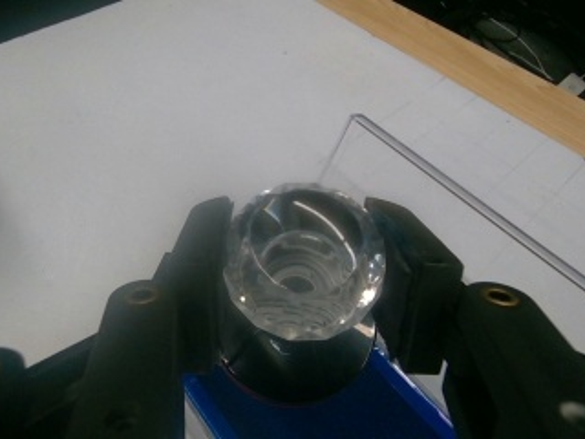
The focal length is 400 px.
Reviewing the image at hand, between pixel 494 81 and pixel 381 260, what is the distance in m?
0.357

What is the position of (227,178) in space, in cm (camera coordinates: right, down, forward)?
(-4.3, -2.7, 26.1)

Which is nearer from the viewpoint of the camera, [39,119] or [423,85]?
[39,119]

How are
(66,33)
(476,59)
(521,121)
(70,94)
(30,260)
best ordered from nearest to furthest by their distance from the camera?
(30,260), (70,94), (521,121), (66,33), (476,59)

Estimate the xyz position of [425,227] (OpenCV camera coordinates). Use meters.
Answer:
(0.029, 0.002, 0.090)

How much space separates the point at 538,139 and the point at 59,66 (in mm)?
379

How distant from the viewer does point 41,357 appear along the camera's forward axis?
0.613ft

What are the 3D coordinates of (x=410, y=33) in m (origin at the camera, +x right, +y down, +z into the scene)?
(0.117, -0.185, 0.404)

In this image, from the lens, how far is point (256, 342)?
0.095 metres

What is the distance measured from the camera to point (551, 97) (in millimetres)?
368

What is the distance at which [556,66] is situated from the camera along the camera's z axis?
156.3 centimetres

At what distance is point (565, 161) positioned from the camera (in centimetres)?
29.5

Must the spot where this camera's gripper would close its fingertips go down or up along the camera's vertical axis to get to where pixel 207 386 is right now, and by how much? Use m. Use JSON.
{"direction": "down", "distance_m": 0.068}

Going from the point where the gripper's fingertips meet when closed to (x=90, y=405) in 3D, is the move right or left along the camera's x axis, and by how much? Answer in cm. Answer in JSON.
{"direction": "left", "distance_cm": 2.6}

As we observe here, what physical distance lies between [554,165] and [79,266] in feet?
1.052

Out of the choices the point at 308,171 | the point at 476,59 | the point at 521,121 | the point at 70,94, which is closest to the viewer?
the point at 308,171

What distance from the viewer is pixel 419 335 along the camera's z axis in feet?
0.264

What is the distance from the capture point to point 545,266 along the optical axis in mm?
244

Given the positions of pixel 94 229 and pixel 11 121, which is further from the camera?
pixel 11 121

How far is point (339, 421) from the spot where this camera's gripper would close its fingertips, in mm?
102

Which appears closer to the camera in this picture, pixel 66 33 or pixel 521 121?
pixel 521 121

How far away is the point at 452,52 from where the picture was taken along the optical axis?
39.4 centimetres

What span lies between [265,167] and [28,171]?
15.8 cm

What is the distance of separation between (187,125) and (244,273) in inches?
9.01

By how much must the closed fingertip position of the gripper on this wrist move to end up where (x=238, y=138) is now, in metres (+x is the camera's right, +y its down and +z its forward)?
(-0.040, -0.065, 0.171)

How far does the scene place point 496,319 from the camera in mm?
66

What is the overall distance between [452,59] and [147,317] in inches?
15.89
